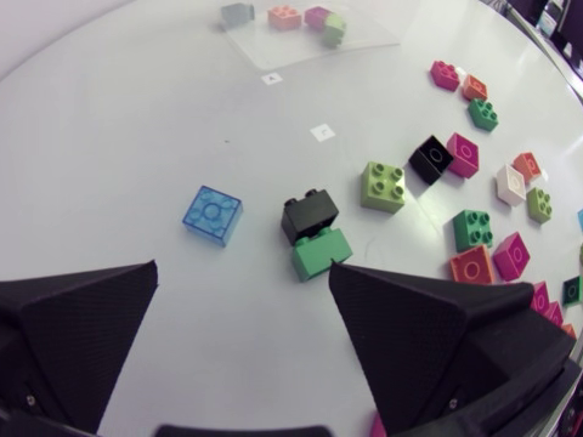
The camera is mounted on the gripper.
what depth is the point at column 205, row 353 at
Answer:
That's 164mm.
what depth is the green brick at column 321, row 253 at
Answer:
That's 166mm.
what depth is the black brick at column 309, row 215 at
Answer:
That's 173mm.
what depth is the blue brick at column 214, row 215 at
Answer:
That's 180mm.
what depth is the point at column 321, row 234 at
Answer:
That's 174mm.
